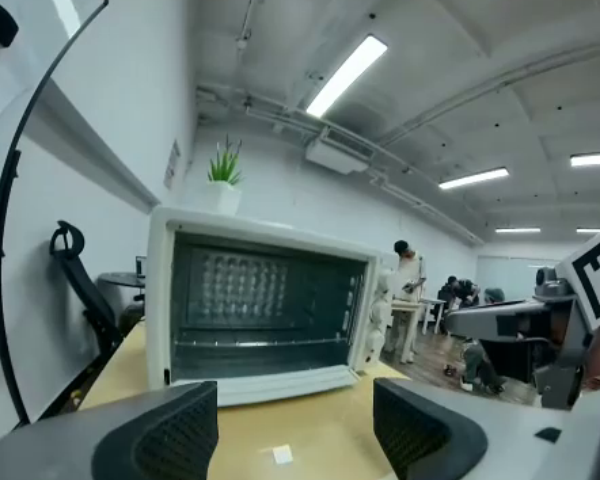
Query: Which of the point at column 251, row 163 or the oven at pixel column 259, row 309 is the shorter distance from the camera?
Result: the oven at pixel column 259, row 309
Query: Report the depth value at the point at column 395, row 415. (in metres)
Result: 0.052 metres
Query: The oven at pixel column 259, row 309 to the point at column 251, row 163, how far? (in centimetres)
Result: 320.0 centimetres
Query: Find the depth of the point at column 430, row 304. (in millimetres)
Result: 3584 millimetres
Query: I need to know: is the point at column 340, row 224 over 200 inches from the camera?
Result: no
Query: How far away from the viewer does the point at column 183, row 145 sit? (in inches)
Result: 97.7 inches
